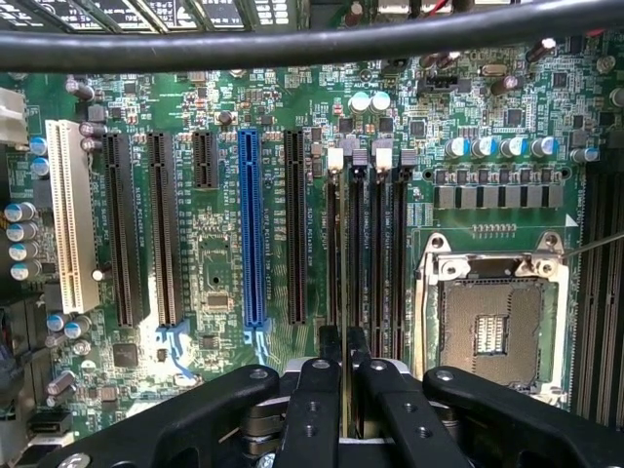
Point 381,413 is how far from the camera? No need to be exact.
9cm.
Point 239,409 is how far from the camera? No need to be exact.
10cm.
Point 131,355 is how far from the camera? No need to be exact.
19cm.
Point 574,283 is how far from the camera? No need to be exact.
19cm.
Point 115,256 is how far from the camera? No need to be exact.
18cm.
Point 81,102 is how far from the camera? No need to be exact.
18cm.
